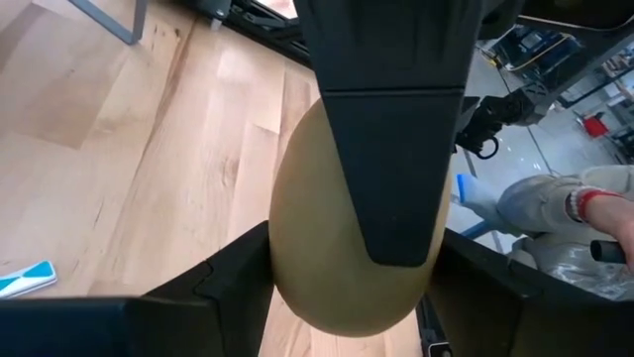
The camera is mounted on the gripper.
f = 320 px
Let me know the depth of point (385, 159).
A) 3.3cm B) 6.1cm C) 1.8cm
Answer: B)
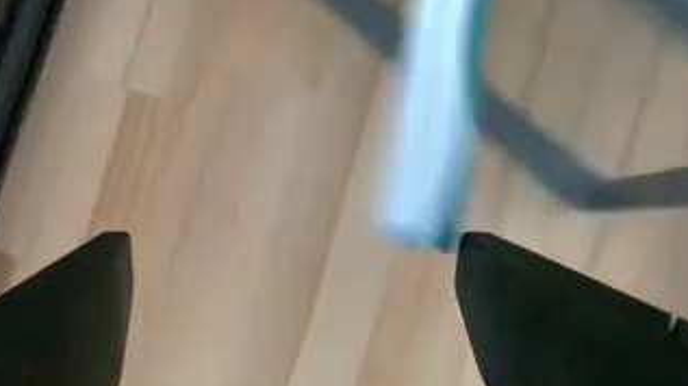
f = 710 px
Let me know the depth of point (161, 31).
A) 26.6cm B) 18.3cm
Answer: A)
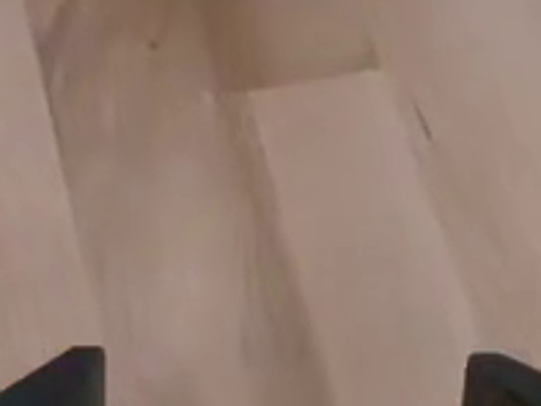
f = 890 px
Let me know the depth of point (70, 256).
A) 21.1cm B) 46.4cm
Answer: A)
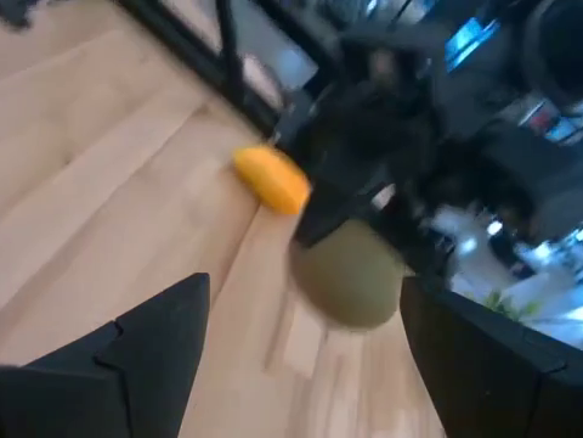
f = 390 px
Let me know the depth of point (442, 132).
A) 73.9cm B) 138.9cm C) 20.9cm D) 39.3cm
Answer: C)
